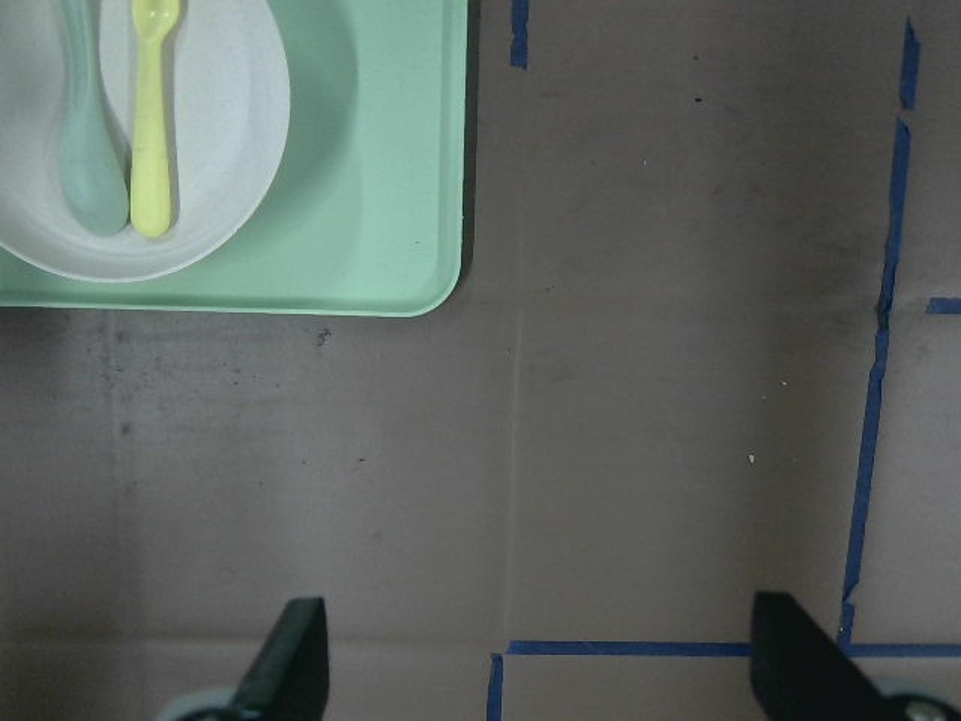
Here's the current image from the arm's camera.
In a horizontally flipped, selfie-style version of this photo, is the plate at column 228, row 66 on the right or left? right
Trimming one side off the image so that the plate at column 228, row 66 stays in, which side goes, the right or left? right
